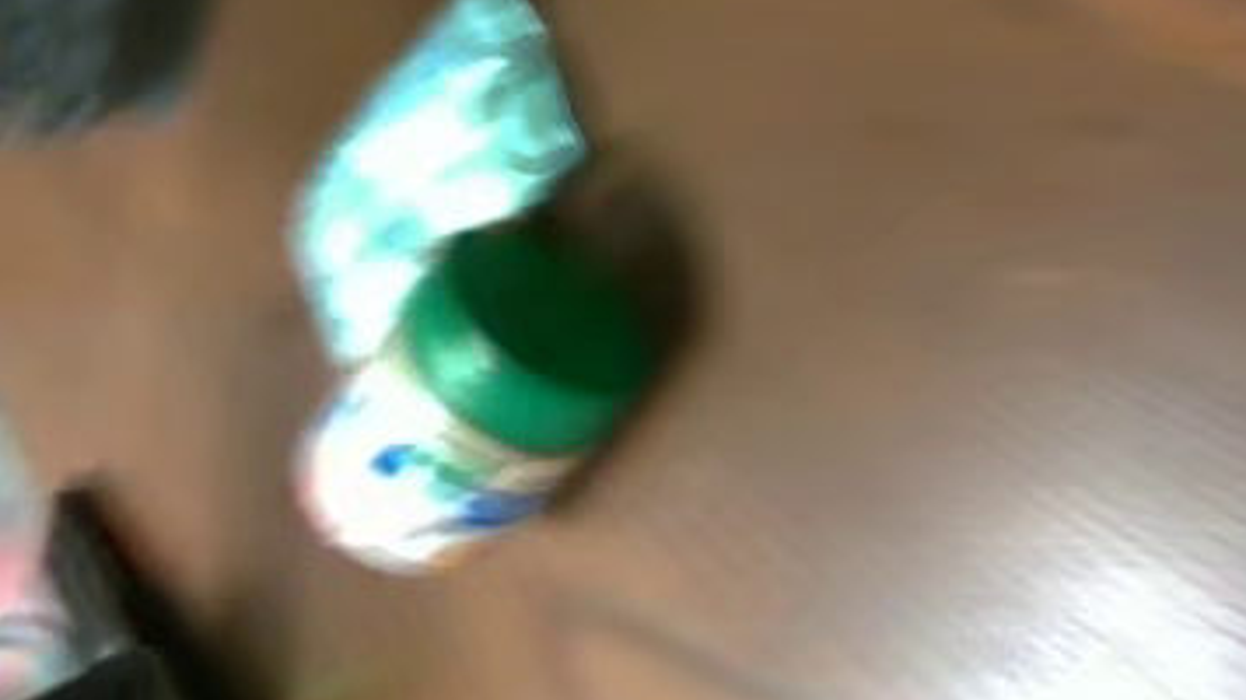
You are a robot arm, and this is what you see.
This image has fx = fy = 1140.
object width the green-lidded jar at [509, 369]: 6 centimeters
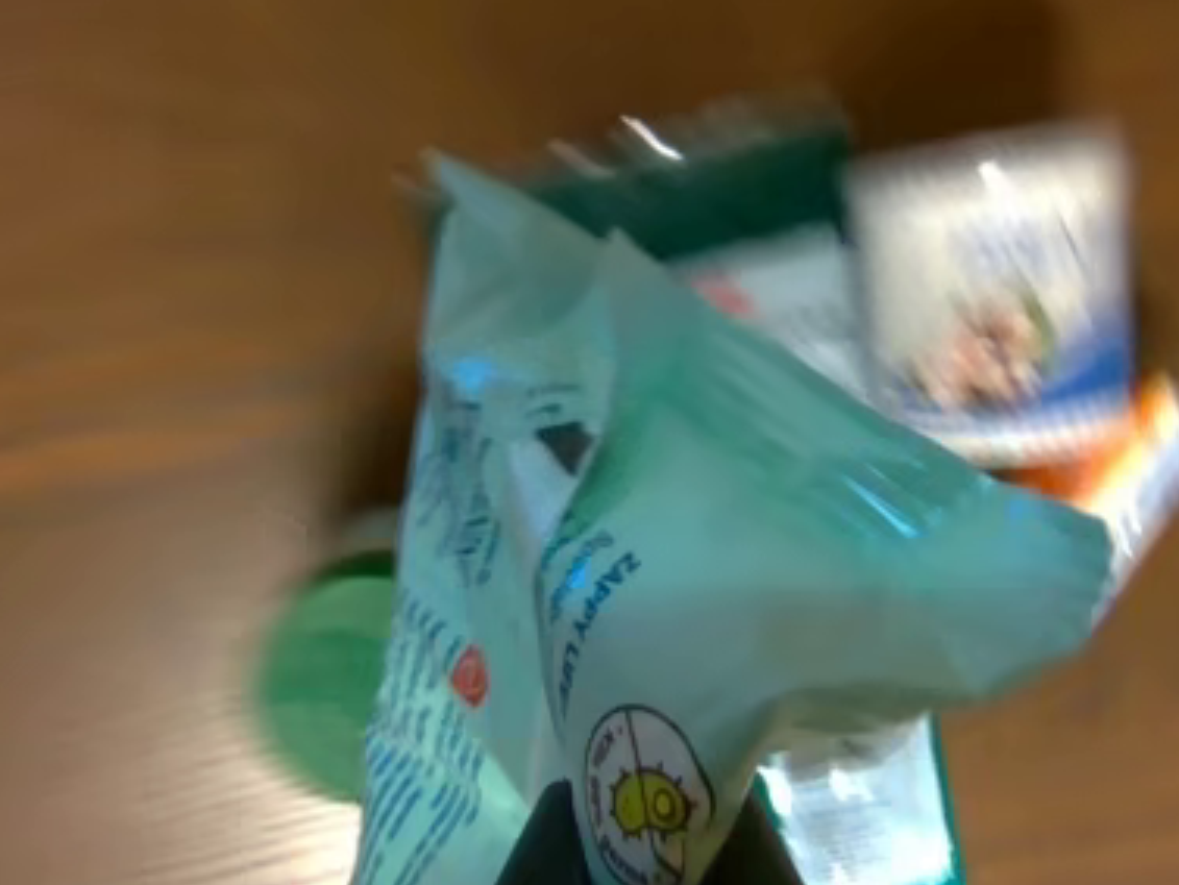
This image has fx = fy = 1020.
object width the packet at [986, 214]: 8 centimeters
